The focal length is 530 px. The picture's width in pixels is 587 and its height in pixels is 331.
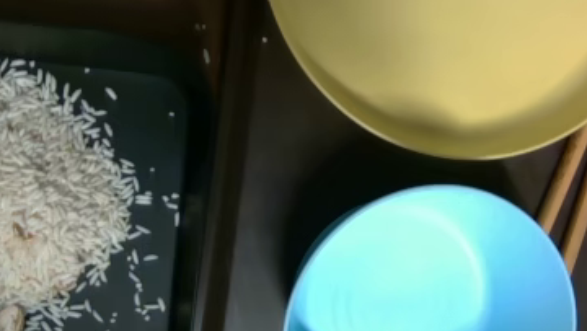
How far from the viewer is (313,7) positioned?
233mm

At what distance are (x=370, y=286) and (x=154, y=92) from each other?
13.2 cm

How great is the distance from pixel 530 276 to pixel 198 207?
0.144 meters

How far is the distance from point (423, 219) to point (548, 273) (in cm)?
5.5

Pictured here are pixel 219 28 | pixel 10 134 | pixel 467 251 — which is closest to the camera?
pixel 10 134

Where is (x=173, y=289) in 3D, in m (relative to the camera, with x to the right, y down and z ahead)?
(-0.054, 0.056, 0.232)

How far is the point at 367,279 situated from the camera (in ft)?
0.812

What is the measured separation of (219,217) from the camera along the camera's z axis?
9.20 inches

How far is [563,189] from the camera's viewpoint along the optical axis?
25.9 centimetres

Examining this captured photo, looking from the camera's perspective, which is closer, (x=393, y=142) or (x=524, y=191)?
(x=393, y=142)

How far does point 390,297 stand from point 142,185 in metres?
0.125

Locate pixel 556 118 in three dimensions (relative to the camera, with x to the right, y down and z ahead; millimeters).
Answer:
(118, -21, 247)

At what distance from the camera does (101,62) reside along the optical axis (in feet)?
0.717

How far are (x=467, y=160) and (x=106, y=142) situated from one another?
0.539 ft

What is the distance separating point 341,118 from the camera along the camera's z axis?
242 mm

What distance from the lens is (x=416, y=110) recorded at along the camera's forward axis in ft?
0.810

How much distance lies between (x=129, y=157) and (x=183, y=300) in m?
0.068

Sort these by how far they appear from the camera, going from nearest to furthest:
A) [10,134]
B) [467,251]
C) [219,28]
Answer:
[10,134]
[219,28]
[467,251]

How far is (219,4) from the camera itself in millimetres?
229

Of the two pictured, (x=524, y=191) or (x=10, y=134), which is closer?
(x=10, y=134)

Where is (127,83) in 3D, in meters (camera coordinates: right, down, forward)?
(-0.071, -0.035, 0.222)

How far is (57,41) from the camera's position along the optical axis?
215 mm

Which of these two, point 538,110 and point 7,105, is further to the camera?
point 538,110
